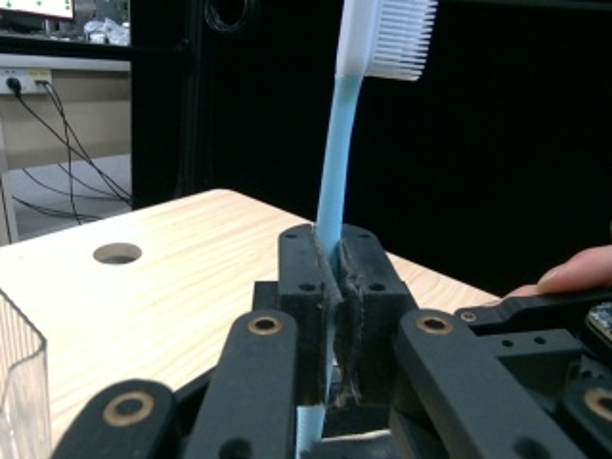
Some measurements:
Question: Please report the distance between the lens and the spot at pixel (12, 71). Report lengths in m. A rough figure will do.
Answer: 1.25

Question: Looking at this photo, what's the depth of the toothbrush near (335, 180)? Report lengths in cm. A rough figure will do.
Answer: 10

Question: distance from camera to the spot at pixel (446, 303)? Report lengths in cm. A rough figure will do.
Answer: 44

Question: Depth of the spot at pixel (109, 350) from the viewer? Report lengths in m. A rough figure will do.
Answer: 0.31

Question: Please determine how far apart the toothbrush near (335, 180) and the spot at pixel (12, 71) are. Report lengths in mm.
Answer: 1560

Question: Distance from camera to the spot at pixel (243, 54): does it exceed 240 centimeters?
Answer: no

